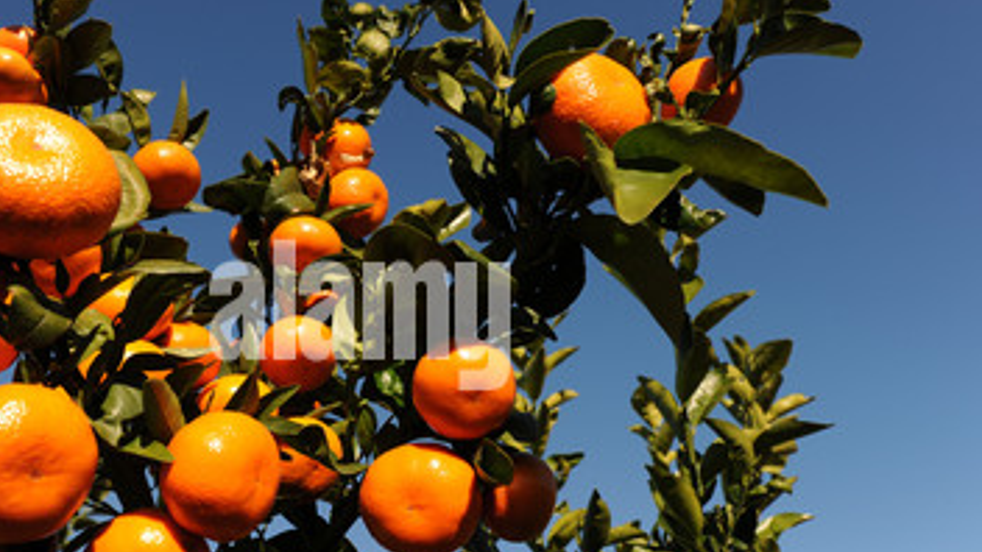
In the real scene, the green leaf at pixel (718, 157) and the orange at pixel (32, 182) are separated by 24.6 cm, point to point.
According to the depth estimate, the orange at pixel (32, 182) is 38.2 cm from the camera.
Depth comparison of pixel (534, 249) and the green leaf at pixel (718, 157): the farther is pixel (534, 249).
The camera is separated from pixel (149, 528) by 41.5 cm.
